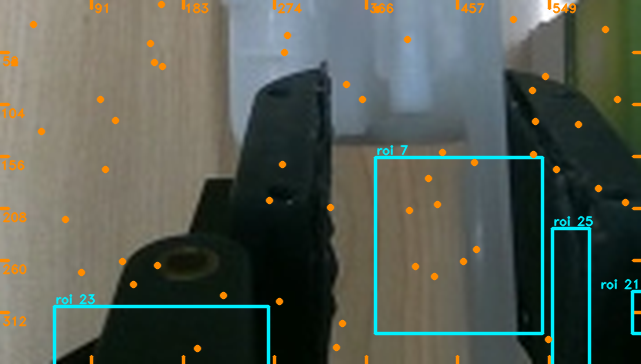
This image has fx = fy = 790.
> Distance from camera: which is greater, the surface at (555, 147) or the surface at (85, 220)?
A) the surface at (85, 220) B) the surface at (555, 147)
A) the surface at (85, 220)
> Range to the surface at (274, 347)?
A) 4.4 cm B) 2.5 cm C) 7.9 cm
C) 7.9 cm
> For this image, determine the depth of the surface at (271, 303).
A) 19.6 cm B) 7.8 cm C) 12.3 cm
B) 7.8 cm
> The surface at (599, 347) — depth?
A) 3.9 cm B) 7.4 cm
B) 7.4 cm
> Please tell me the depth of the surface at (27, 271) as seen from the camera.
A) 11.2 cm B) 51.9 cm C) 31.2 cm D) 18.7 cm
D) 18.7 cm
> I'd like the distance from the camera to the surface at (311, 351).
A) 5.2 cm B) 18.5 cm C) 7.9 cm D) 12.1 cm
C) 7.9 cm
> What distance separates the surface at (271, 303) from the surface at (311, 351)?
0.6 cm
